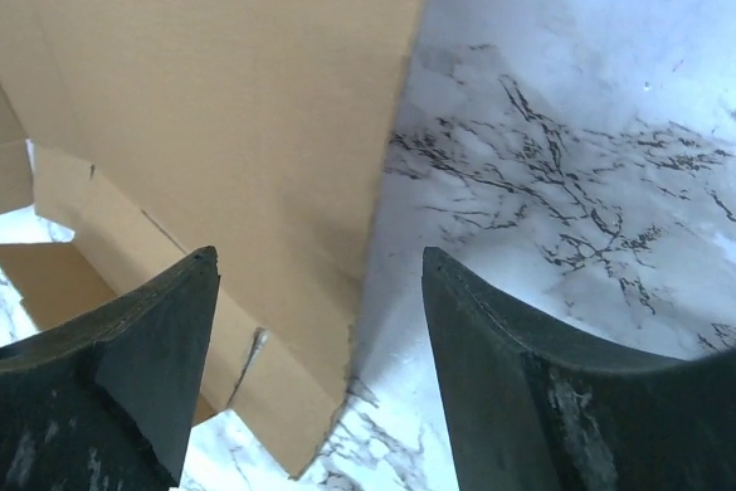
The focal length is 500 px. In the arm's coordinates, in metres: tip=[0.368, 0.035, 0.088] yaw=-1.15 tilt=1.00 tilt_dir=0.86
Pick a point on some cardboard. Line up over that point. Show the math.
Cardboard: at (195, 48)
Where the gripper would land: (424, 237)
Gap right in the picture ~ -0.053 m
Gap up in the picture ~ 0.073 m
Picture right, in the arm's axes = (cos(yaw), sin(yaw)) = (cos(-1.15), sin(-1.15)) = (0.408, -0.913)
Picture up, in the arm's axes = (-sin(yaw), cos(yaw)) = (0.913, 0.408)
Move = gap right * picture right + gap up * picture up = -0.053 * (0.408, -0.913) + 0.073 * (0.913, 0.408) = (0.045, 0.078) m
New position = tip + move = (0.368, 0.035) + (0.045, 0.078) = (0.413, 0.113) m
Length of the move = sqrt(0.045**2 + 0.078**2) = 0.090 m
Already lined up (within 0.02 m)? 0.090 >= 0.02, so no
